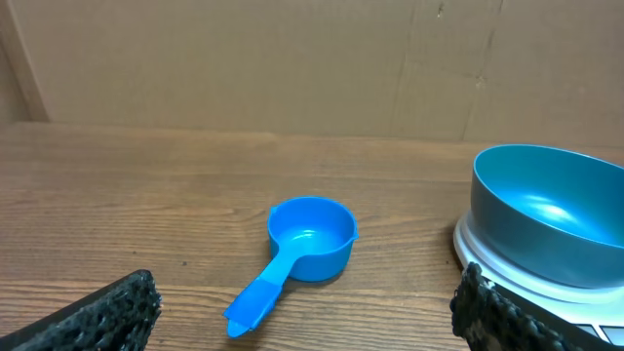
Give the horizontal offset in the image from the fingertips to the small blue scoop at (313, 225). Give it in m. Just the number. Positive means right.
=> 0.001
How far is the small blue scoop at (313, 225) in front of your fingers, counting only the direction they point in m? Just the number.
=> 0.220
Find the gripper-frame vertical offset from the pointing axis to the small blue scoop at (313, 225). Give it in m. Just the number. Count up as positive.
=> -0.132
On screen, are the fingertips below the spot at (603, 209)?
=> yes
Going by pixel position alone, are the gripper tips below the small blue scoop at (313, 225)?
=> yes
